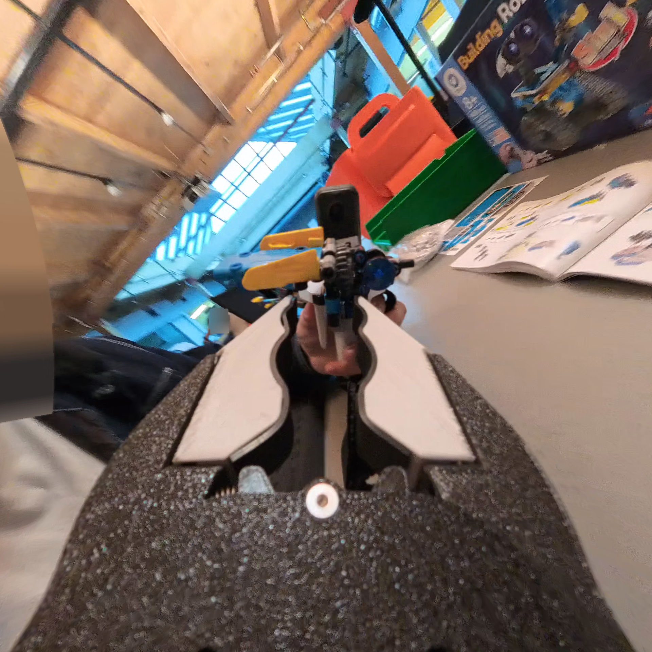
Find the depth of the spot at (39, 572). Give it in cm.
About 22.0 centimetres from the camera.

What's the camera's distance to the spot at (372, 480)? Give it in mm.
221 millimetres, roughly.

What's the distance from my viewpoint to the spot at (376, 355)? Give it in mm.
Estimated at 93 millimetres.

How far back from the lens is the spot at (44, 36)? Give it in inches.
74.9 inches or so.

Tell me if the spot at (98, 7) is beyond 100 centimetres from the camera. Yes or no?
yes

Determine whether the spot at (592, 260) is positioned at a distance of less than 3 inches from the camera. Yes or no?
no

